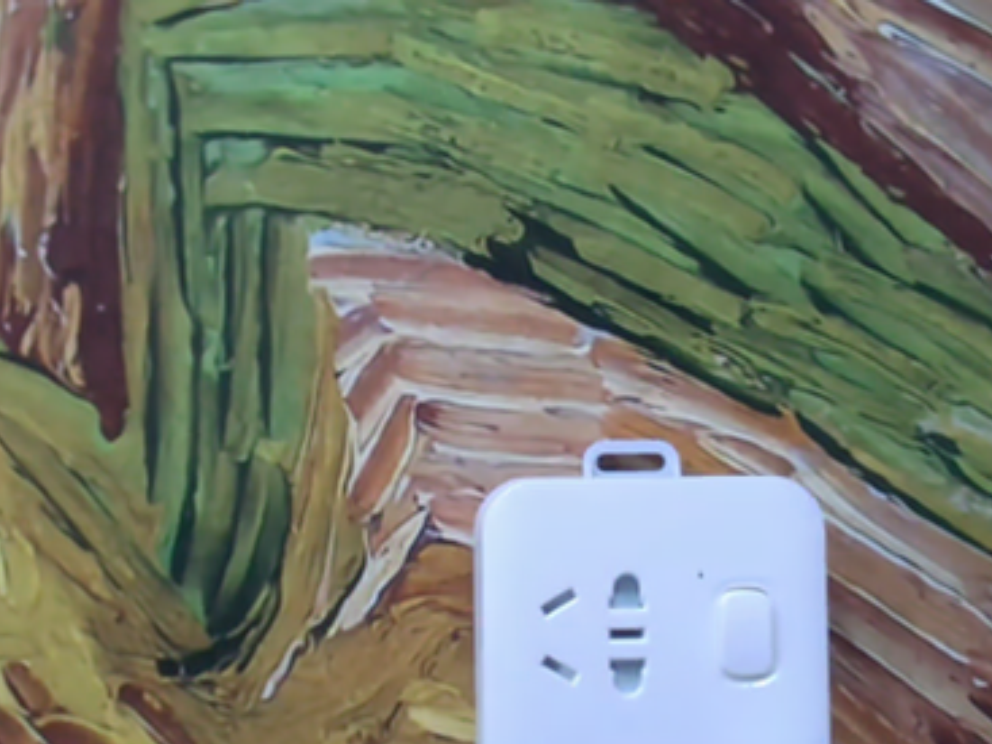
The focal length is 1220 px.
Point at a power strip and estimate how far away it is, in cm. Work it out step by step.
Location: (650, 580)
Edge pixels: (479, 649), (825, 649)
Apparent span = 825 − 479 = 346 px
Physical span ≈ 7.1 cm
Distance from the camera = focal length × physical span / apparent span = 1220 × 7.1 / 346 = 25.0 cm
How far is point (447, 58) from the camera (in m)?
0.274
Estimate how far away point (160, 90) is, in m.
0.266
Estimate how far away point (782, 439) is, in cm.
28.2
